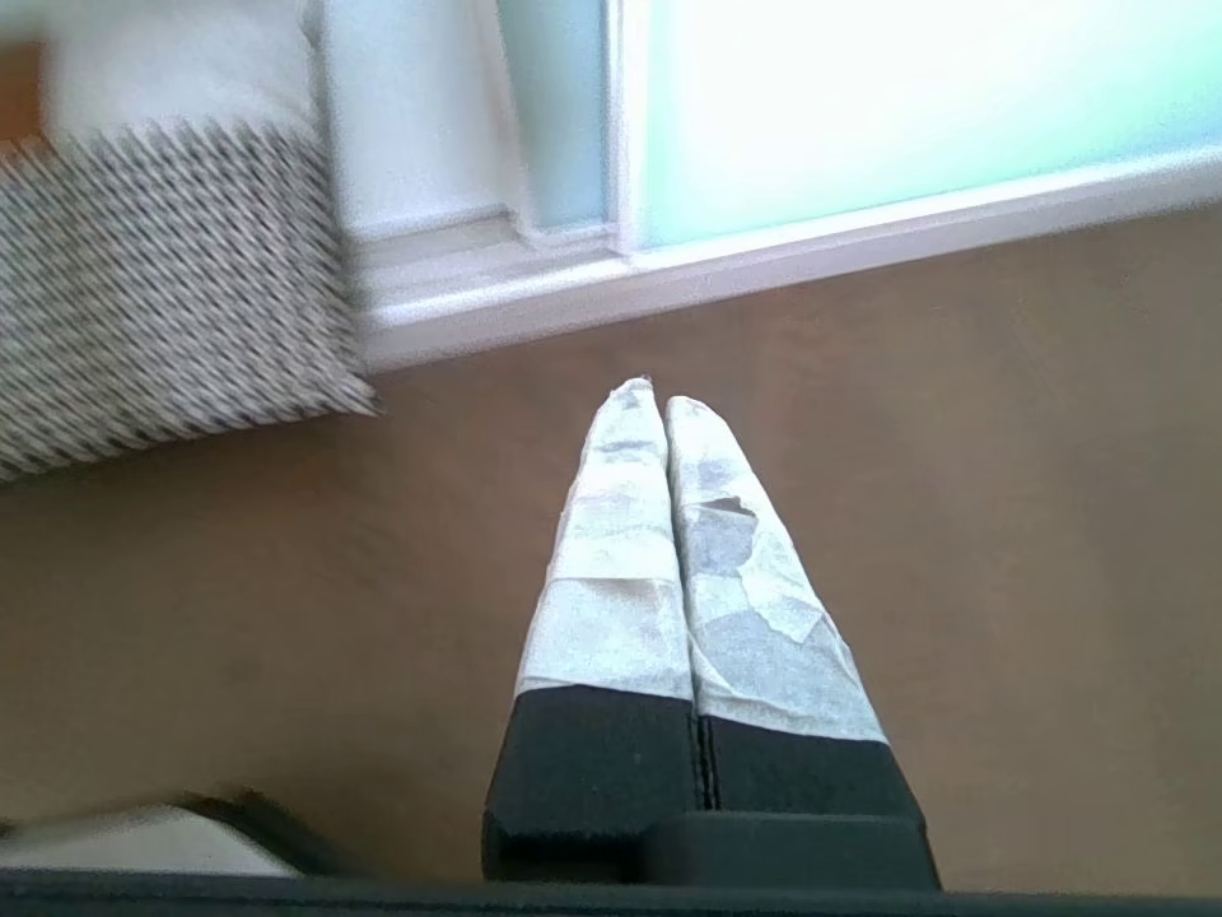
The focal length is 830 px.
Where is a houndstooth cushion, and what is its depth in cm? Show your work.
Position in the image: (106, 316)
Opposite edges: (40, 150), (102, 458)
Span in pixels = √((102 - 40)² + (458 - 150)²) = 314 px
True span ≈ 24.1 cm
Depth = focal length · true span / span in pixels = 830 · 24.1 / 314 = 63.7 cm
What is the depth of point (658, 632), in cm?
7.9
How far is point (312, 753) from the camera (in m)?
0.70
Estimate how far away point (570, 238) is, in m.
0.74
